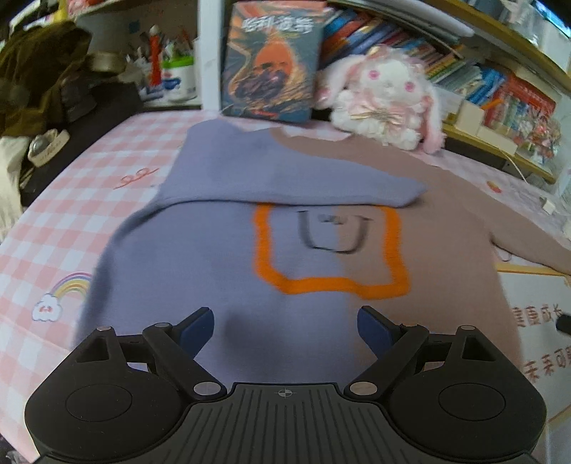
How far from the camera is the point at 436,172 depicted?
0.34 m

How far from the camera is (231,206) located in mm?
247

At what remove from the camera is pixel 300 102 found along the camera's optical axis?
1.289 ft

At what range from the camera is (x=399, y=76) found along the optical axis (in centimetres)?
32.7

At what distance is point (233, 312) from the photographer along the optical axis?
0.585ft

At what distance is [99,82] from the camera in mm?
422

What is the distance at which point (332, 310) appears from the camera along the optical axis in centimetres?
18.3

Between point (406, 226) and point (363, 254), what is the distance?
2.51 inches

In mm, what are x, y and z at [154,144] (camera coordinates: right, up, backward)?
(-207, 160, -359)

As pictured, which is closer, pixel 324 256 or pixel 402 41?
pixel 324 256

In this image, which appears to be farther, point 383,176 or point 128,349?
point 383,176

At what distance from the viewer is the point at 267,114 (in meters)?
0.42

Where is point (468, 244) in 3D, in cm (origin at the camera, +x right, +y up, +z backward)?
(19.7, 0.2, -24.2)

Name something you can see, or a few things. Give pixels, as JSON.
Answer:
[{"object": "pink-and-white checked tablecloth", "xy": [53, 229]}]

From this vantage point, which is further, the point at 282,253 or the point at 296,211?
the point at 296,211

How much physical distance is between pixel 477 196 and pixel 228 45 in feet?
1.59

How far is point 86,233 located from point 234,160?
0.19m

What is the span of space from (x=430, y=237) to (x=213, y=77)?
17.59 inches
